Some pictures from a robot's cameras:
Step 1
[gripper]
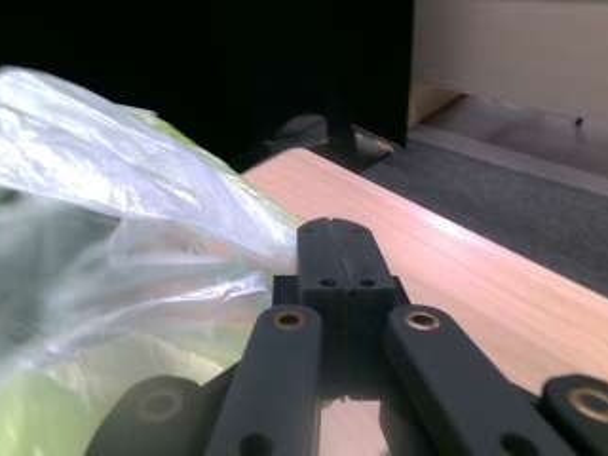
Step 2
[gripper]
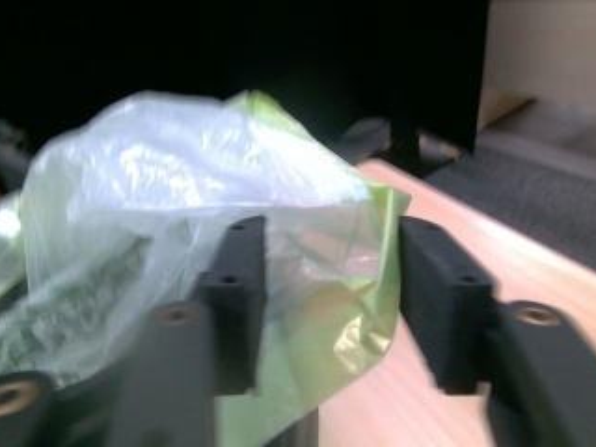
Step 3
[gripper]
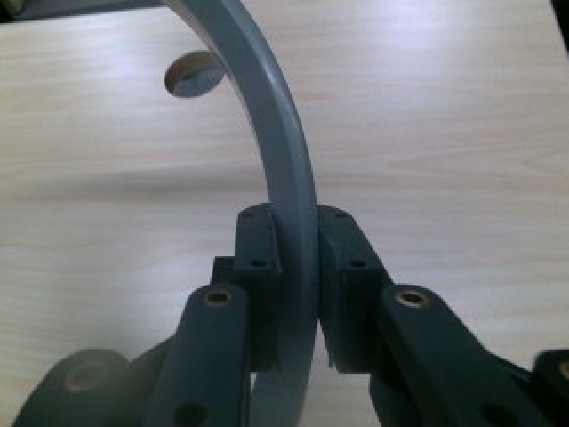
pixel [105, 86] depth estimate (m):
0.3
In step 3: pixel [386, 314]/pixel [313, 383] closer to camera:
pixel [386, 314]
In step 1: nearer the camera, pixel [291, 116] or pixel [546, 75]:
pixel [546, 75]
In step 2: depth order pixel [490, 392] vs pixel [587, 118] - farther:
pixel [587, 118]
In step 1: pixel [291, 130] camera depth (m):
1.9
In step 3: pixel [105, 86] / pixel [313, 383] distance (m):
0.3
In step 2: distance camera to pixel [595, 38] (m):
1.3
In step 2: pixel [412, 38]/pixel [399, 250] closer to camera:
pixel [399, 250]
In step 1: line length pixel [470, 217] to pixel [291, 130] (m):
0.9
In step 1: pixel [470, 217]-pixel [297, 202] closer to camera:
pixel [297, 202]
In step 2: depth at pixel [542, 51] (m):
1.4
